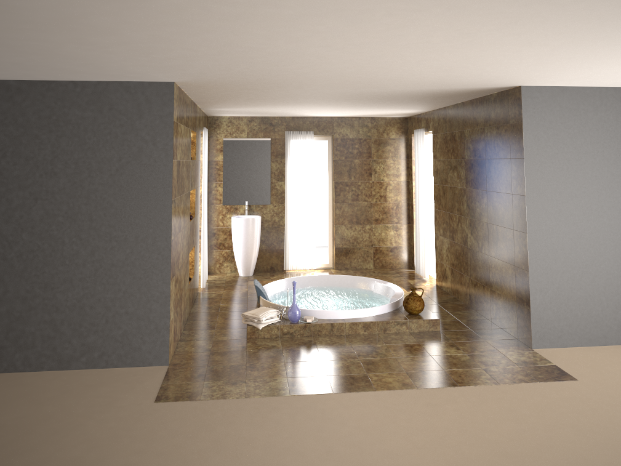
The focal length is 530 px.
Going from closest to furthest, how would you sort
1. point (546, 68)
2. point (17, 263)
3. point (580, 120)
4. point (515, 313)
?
1. point (546, 68)
2. point (17, 263)
3. point (580, 120)
4. point (515, 313)

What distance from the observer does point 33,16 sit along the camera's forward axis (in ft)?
8.17

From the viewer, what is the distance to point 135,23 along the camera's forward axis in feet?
8.63

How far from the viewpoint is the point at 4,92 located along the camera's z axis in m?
4.54

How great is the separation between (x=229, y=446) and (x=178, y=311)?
80.5 inches

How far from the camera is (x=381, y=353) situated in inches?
209

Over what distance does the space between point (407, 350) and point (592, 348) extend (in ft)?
5.78

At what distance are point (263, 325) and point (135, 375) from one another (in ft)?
4.32

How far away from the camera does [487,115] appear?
5832mm

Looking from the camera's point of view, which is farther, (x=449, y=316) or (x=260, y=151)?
(x=260, y=151)

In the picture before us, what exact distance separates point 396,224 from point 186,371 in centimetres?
500

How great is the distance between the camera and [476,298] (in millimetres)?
6573

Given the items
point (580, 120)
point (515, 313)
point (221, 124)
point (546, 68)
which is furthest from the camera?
point (221, 124)

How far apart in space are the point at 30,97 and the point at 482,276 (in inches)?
200

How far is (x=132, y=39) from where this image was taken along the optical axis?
300 centimetres

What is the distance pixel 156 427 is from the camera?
3.95m

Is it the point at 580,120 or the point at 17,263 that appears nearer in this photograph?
the point at 17,263

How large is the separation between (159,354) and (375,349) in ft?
6.45

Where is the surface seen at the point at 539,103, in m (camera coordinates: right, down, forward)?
(2.26, -1.25, 5.09)

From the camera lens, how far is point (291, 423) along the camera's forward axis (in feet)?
13.1

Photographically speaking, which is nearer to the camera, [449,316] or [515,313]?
[515,313]

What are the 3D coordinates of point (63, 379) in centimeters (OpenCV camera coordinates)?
(-202, 116, 474)

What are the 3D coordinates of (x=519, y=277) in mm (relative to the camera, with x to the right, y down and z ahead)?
(2061, 417, 5477)
